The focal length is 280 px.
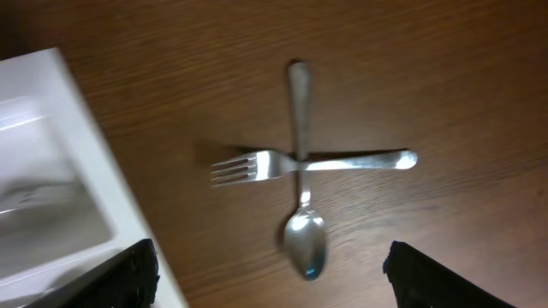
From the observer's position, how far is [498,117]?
11.03 inches

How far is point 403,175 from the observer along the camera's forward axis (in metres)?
0.273

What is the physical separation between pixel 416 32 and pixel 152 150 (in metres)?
0.239

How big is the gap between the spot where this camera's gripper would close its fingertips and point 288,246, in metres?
0.179

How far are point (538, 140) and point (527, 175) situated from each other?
4.1cm

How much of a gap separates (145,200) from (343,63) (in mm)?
196

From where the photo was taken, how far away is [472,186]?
0.297 metres

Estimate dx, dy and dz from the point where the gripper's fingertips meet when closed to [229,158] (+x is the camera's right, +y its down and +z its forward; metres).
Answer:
(-0.035, -0.030, 0.134)

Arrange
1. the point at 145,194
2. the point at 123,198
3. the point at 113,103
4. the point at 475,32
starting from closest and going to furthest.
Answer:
1. the point at 123,198
2. the point at 113,103
3. the point at 145,194
4. the point at 475,32

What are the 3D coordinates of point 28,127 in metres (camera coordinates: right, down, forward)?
(-0.168, -0.018, 0.190)

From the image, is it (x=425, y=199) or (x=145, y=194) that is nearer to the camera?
(x=145, y=194)

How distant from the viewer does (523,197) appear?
0.320 metres

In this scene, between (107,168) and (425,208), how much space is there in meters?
0.293

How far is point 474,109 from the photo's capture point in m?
0.271

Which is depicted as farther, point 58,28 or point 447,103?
point 447,103

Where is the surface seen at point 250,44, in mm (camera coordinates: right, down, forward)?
(-16, -82, 209)

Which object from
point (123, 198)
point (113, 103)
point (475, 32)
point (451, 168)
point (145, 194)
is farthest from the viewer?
point (451, 168)

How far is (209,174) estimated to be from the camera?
0.229 metres

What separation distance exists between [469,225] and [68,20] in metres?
0.418

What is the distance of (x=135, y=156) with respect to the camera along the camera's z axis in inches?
8.37

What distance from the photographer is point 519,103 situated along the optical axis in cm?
28.0

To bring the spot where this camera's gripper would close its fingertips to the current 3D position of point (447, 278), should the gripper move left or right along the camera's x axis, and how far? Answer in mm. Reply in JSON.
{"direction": "right", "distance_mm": 43}

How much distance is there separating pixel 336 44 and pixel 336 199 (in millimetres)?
138

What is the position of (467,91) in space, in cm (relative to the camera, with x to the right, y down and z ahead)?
(18.8, -5.8, 26.3)

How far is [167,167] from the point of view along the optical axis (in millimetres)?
220

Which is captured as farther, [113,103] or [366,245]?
[366,245]

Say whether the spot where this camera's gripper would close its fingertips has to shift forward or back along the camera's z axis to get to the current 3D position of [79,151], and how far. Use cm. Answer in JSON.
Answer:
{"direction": "forward", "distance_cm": 6.5}
